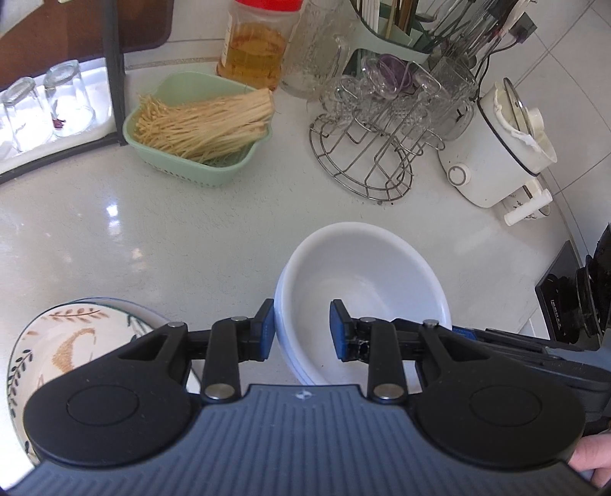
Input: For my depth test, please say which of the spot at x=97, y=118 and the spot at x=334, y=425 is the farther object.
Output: It's the spot at x=97, y=118.
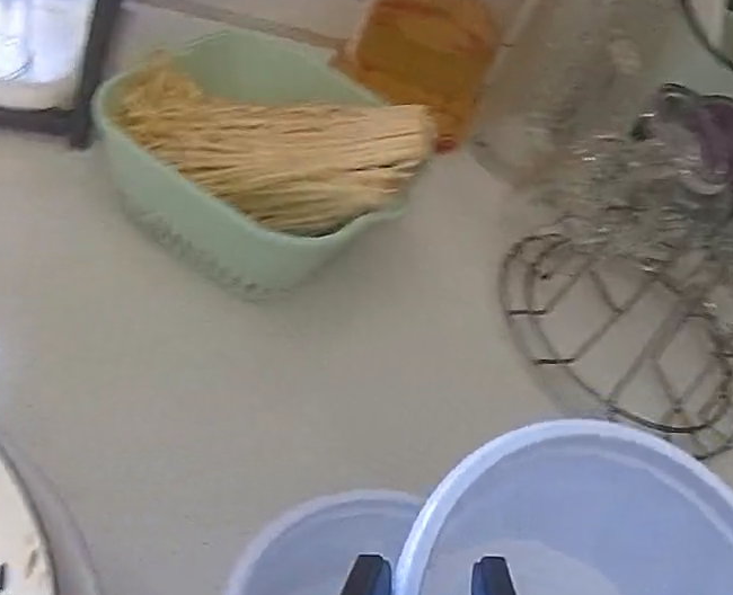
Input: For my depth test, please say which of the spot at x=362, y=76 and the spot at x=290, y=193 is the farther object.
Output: It's the spot at x=362, y=76.
